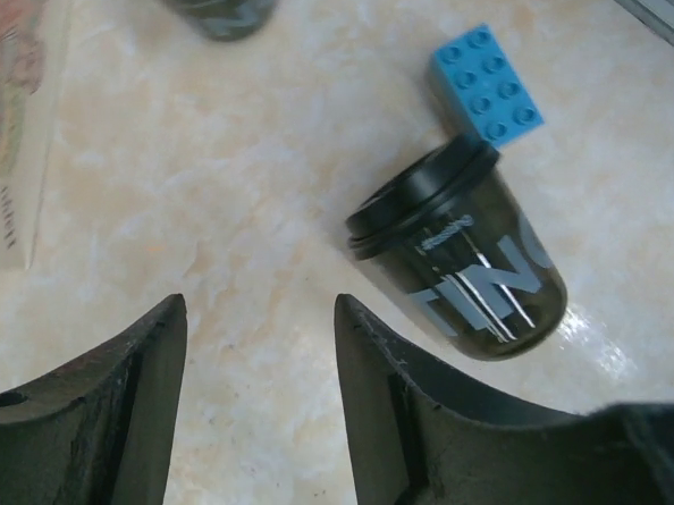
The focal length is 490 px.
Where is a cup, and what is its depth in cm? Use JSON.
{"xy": [441, 232], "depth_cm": 22.6}
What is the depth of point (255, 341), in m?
0.321
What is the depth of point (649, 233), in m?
0.280
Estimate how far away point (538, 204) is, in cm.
29.2
